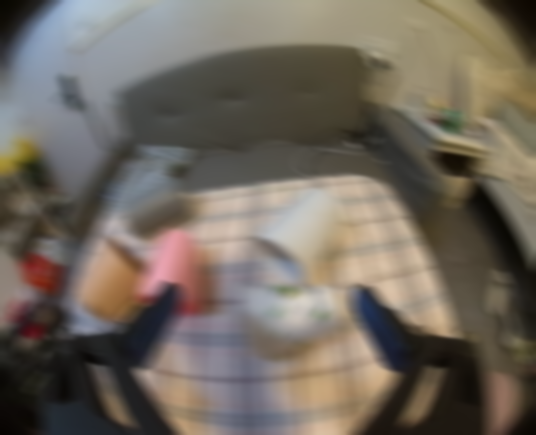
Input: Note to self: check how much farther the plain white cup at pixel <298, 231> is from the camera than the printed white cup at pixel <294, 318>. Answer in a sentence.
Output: The plain white cup at pixel <298, 231> is 2.0 inches farther back.
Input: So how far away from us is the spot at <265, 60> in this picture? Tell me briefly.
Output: Somewhere near 24.2 inches.
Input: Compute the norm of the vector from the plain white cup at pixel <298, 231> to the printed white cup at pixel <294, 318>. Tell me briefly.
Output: Approximately 3.3 inches.
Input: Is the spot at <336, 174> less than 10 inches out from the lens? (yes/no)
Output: no
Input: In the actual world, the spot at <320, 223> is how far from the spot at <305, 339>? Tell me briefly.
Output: Around 4.6 inches, point to point.
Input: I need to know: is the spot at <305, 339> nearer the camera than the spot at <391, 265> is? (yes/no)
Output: yes
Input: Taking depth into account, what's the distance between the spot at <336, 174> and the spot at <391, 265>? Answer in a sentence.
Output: It comes to 20.2 inches.
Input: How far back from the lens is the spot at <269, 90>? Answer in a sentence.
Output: It's roughly 27.6 inches from the lens.
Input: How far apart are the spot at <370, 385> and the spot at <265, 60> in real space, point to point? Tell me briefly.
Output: Around 37.0 inches.
